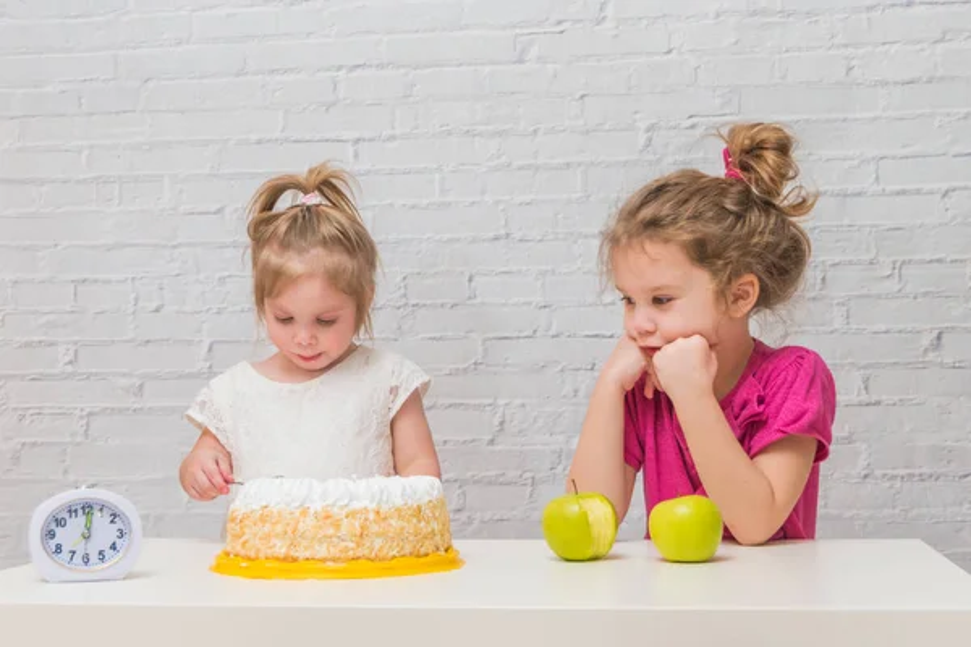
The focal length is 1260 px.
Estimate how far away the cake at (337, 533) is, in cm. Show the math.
Opposite edges: (211, 564), (462, 561)
Physical size ≈ 30.0 cm
Apparent size = √((462 − 211)² + (564 − 561)²) = 251 px
Distance from the camera = focal length × physical size ÷ apparent size = 1260 × 30.0 ÷ 251 = 150.6 cm
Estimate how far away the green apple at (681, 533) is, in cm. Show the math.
Opposite edges: (648, 528), (723, 528)
Physical size ≈ 9.2 cm
Apparent size = 723 − 648 = 75 px
Distance from the camera = focal length × physical size ÷ apparent size = 1260 × 9.2 ÷ 75 = 154.6 cm
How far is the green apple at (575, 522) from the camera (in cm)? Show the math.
Opposite edges: (541, 526), (618, 526)
Physical size ≈ 9.5 cm
Apparent size = 618 − 541 = 77 px
Distance from the camera = focal length × physical size ÷ apparent size = 1260 × 9.5 ÷ 77 = 155.5 cm
